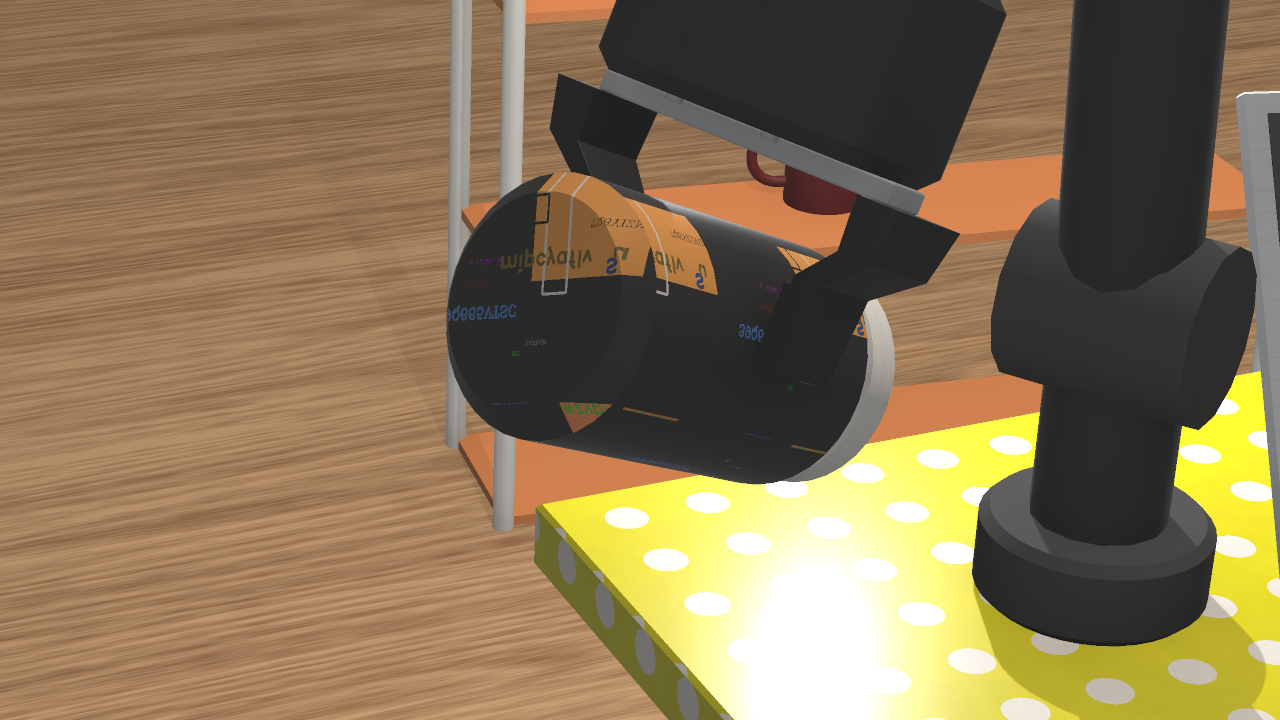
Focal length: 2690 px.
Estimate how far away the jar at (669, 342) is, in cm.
69.1
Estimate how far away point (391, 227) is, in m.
2.960
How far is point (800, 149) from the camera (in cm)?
69.1
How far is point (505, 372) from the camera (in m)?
0.670
